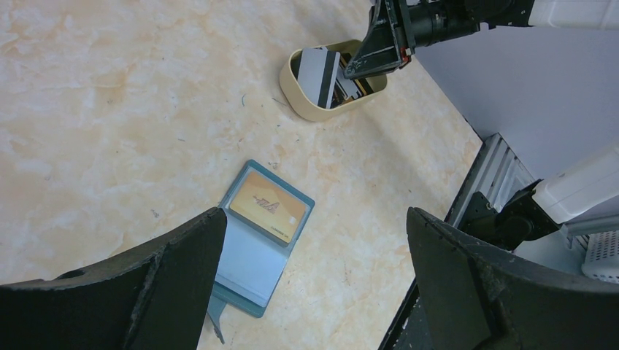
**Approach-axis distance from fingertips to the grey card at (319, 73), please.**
around 32.2 centimetres

